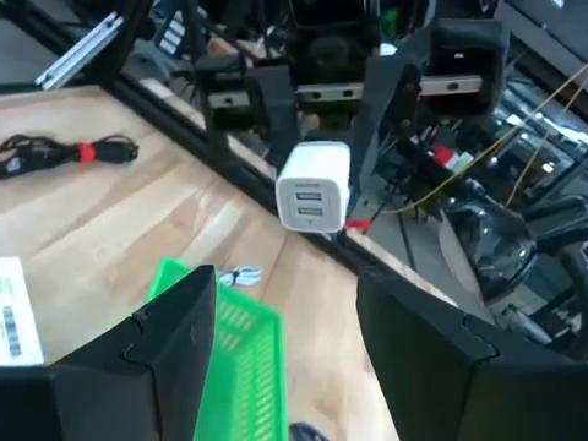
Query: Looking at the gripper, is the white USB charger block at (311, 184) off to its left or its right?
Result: right
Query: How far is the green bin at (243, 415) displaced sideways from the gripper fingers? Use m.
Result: left: 0.020
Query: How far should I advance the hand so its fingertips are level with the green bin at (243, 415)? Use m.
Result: 0.125
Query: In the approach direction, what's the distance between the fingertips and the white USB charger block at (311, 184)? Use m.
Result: 0.077
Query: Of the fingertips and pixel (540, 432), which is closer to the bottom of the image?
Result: pixel (540, 432)
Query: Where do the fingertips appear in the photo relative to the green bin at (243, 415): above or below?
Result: above
